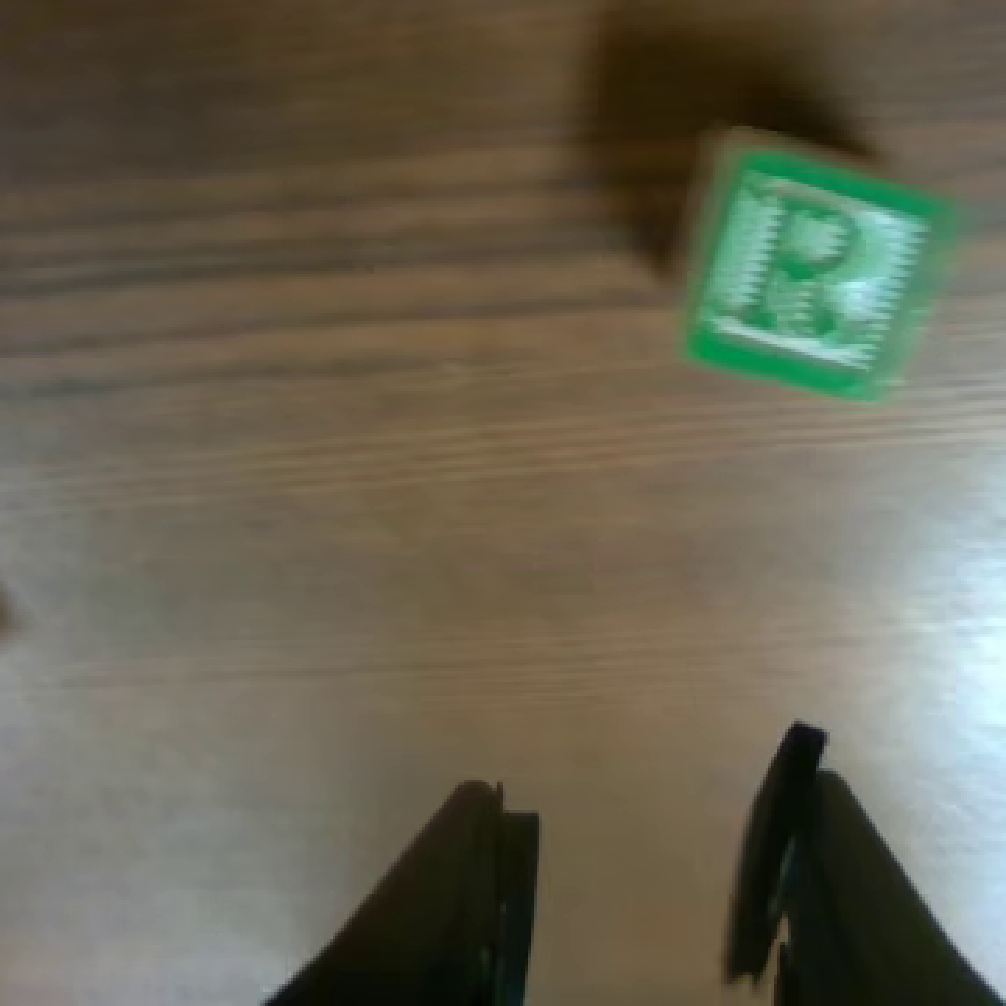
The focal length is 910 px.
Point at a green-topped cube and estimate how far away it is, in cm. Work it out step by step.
Pixel: (817, 238)
Endpoints: (785, 377), (840, 157)
Apparent size = √((840 - 785)² + (377 - 157)²) = 227 px
Physical size ≈ 3.1 cm
Depth = focal length × physical size / apparent size = 910 × 3.1 / 227 = 12.4 cm
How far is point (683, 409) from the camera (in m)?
0.17
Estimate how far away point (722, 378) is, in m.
0.17
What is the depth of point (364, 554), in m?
0.19
